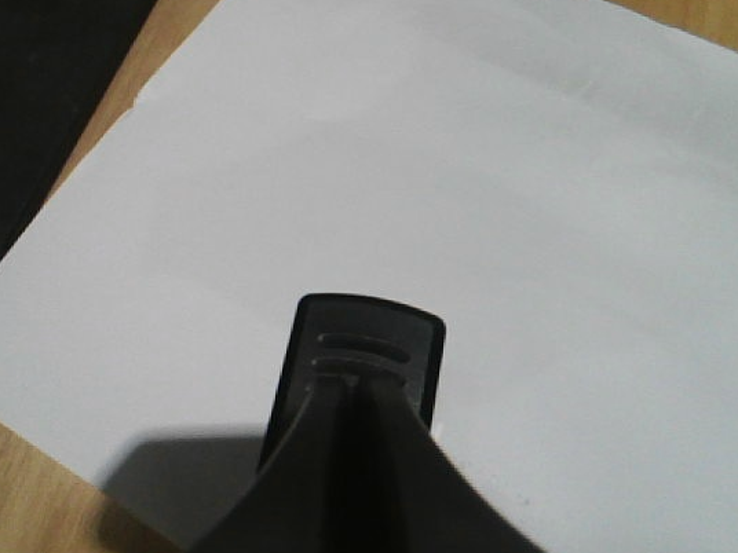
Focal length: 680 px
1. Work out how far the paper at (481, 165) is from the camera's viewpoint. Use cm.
21.6 centimetres
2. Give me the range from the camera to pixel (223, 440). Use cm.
19.2 centimetres
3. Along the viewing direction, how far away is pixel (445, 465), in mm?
88 millimetres
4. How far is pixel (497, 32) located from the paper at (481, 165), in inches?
2.1 inches
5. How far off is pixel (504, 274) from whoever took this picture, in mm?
202 millimetres
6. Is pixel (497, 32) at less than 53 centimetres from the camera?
yes
